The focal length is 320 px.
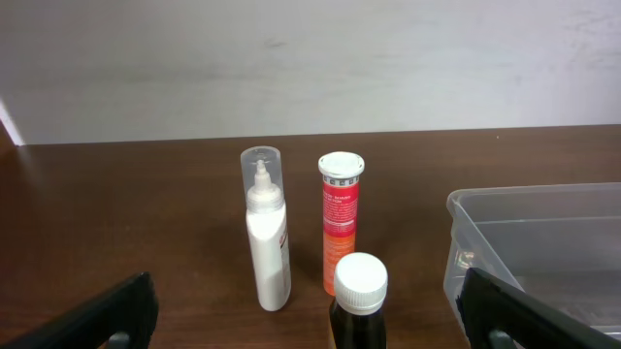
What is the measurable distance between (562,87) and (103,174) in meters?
0.841

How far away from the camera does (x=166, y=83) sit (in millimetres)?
572

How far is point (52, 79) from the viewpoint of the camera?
1.844 feet

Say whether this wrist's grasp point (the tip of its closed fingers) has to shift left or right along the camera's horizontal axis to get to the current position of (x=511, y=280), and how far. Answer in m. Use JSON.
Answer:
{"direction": "right", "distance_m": 0.119}

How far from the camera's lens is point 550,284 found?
0.299 m

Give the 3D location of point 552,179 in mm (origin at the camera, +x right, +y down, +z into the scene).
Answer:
(357, 7, 461)

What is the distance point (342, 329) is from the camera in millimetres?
184

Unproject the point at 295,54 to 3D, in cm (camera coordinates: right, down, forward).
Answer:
(-2.8, -21.2, 55.3)

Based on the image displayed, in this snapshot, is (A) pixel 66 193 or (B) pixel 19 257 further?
(A) pixel 66 193

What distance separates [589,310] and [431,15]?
46.6cm

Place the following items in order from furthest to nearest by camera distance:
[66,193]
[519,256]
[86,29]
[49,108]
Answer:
[49,108]
[86,29]
[66,193]
[519,256]

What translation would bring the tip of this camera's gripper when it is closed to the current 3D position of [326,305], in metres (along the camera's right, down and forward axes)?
(0.015, 0.086, 0.193)

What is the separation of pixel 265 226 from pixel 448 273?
0.574 ft

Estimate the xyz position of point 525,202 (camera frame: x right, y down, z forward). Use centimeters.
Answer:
(18.3, 2.3, 26.7)

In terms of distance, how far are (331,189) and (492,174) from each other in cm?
36.1

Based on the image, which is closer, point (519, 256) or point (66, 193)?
point (519, 256)

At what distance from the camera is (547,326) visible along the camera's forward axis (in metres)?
0.062

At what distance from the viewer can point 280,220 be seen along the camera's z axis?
0.805 ft

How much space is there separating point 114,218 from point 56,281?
4.11 inches

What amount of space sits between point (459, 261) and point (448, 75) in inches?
16.77

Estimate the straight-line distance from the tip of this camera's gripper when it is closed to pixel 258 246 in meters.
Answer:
0.153

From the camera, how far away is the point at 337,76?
0.573 m

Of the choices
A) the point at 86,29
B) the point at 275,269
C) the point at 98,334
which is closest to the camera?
the point at 98,334

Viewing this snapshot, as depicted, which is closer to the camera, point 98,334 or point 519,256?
point 98,334

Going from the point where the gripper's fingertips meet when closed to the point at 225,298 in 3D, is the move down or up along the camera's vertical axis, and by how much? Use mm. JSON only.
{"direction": "down", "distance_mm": 83}

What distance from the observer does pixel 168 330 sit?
271 millimetres

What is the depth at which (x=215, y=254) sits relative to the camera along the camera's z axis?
350mm
